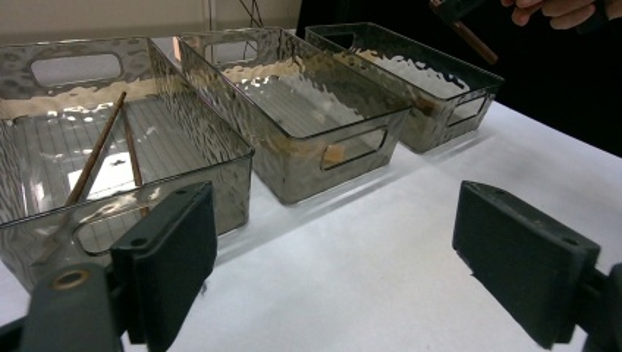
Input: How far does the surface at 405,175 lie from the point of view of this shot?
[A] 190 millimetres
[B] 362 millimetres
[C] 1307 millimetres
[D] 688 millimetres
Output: [B]
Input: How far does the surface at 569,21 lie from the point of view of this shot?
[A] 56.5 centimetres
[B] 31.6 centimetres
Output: [B]
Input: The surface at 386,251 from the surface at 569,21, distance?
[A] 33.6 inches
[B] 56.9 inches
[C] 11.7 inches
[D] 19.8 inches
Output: [C]
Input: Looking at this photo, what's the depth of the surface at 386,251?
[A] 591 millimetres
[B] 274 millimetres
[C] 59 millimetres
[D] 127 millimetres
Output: [B]
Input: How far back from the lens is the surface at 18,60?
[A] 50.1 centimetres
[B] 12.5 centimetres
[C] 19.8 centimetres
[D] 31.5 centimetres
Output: [D]
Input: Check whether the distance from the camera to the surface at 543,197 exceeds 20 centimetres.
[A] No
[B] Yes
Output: [B]
